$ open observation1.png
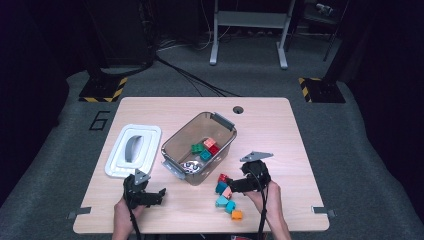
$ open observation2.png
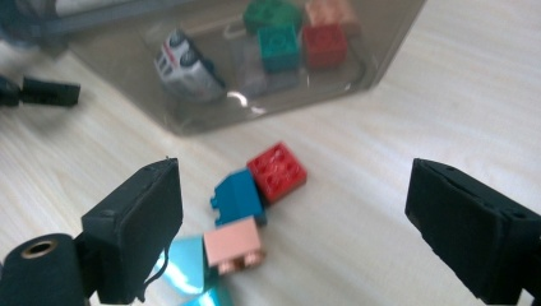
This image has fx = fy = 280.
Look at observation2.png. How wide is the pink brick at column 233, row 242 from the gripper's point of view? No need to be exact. That'd be about 32 millimeters.
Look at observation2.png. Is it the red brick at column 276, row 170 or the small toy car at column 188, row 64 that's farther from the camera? That would be the red brick.
